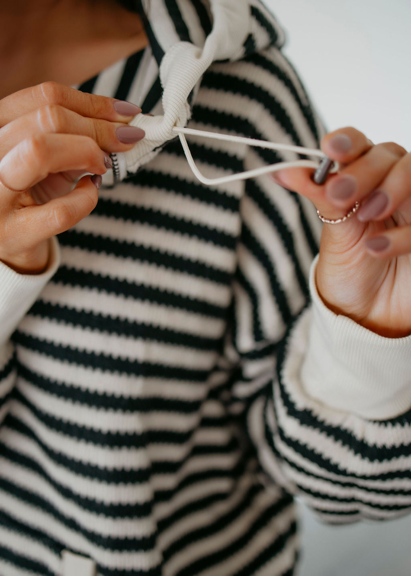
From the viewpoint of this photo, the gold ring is 22.4 centimetres away.
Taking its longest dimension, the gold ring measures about 1.9 centimetres.
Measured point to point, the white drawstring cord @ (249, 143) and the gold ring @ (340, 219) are 5.7 centimetres apart.
